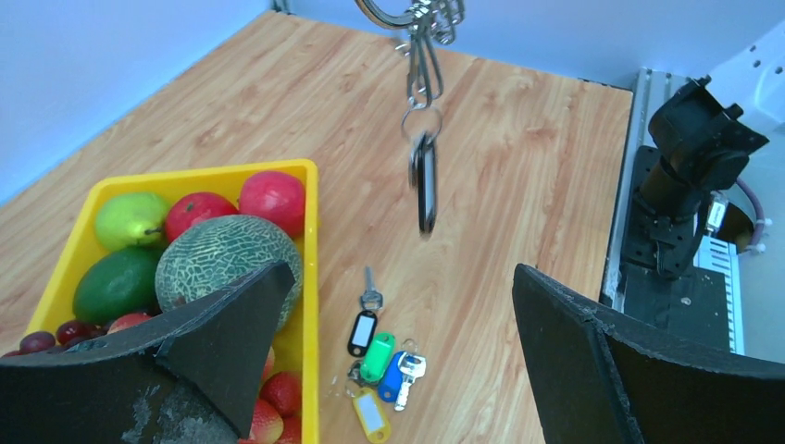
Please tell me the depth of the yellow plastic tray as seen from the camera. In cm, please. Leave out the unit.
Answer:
39.4
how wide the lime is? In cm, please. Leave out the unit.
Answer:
7.0
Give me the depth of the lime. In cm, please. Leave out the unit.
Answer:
39.0
